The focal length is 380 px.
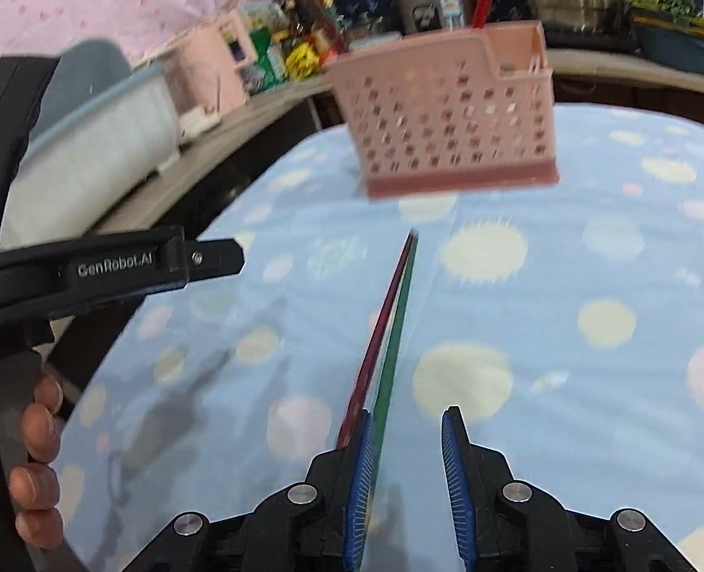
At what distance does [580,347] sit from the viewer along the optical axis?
17.6cm

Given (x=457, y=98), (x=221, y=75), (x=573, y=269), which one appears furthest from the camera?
(x=221, y=75)

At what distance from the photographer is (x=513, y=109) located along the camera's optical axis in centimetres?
26.9

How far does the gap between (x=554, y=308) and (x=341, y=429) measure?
0.142 m

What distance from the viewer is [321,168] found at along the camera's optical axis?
48.7cm

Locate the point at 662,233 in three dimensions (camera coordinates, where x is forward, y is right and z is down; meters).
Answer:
(0.209, 0.226, -0.047)

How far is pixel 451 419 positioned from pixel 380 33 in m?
1.255

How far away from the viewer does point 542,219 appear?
26.2 cm

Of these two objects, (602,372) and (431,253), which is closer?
(602,372)

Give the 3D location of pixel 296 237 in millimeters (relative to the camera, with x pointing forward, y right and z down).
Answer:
(361, -54, -47)

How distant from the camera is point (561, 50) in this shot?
2.202ft

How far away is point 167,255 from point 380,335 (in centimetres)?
14.7

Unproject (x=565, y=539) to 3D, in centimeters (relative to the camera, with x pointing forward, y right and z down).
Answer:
(5.0, 3.9, 4.7)

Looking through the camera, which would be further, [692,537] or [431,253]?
[431,253]

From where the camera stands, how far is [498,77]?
9.83 inches

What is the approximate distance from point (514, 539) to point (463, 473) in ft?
0.074

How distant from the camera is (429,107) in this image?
28.4 cm

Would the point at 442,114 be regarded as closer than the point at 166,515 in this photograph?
No

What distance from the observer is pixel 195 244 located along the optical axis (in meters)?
0.160

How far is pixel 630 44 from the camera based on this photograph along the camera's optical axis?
57.5cm

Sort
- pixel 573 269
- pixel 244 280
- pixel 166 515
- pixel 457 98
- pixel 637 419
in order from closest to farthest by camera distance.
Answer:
pixel 637 419 → pixel 166 515 → pixel 573 269 → pixel 457 98 → pixel 244 280

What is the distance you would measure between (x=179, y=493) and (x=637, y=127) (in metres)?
0.604

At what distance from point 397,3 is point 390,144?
0.873 meters
